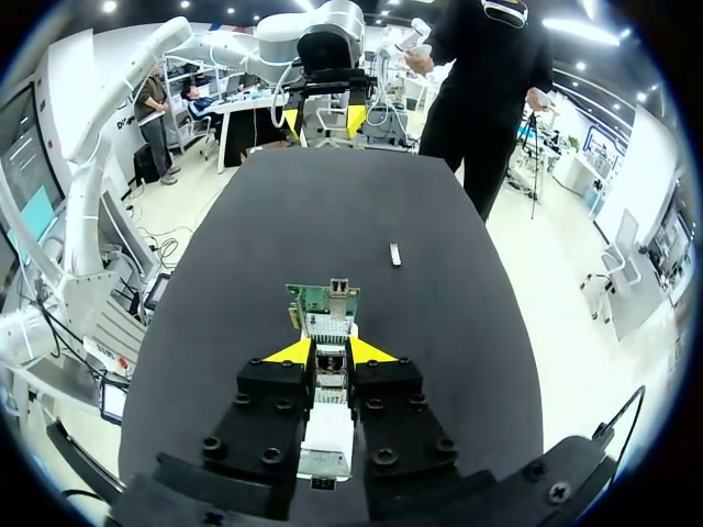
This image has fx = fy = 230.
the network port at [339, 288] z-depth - 0.190 m.
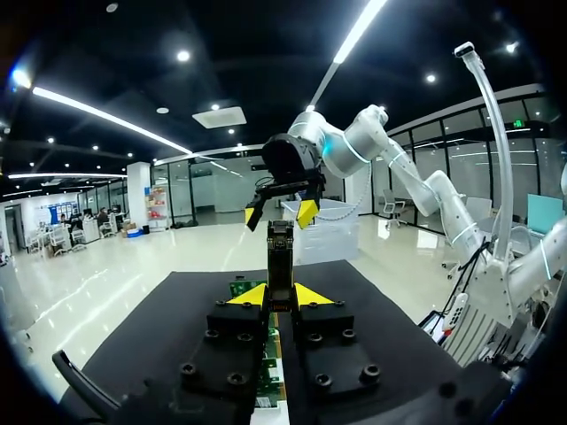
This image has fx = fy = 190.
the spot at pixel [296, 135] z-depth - 0.378 m.
